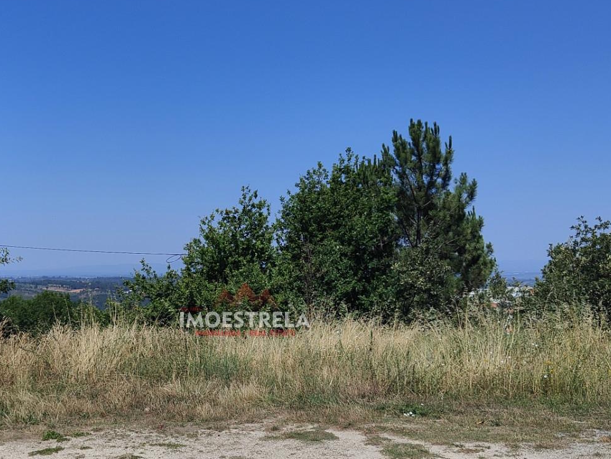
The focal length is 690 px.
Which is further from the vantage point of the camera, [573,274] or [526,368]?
[573,274]

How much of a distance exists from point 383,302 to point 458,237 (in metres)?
5.59

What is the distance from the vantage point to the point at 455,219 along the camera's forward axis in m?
24.3

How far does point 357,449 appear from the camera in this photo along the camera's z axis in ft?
19.2

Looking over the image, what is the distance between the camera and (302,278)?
60.4 feet

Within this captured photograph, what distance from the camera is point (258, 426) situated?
6.79m

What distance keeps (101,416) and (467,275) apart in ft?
62.3

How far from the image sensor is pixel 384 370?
351 inches

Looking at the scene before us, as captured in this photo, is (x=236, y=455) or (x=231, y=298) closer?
(x=236, y=455)

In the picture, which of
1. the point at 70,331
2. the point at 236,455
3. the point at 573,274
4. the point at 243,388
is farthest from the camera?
the point at 573,274

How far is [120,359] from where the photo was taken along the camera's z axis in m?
9.30

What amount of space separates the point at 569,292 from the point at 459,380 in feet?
16.9

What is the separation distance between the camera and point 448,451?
581cm

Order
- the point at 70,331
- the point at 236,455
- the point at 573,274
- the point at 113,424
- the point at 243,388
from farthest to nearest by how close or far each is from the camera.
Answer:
1. the point at 573,274
2. the point at 70,331
3. the point at 243,388
4. the point at 113,424
5. the point at 236,455

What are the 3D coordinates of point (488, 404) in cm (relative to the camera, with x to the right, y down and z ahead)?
(211, 204, 803)

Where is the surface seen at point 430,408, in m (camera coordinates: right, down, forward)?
(1.39, 2.02, 7.68)

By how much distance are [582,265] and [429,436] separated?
7.81 m

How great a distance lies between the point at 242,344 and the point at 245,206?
7689 mm

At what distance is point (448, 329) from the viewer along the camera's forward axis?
419 inches

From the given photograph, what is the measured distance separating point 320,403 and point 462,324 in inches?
181

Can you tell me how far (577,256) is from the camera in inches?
519

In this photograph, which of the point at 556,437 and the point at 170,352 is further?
the point at 170,352

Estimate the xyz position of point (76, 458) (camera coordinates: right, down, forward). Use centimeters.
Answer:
(-191, 191, 544)
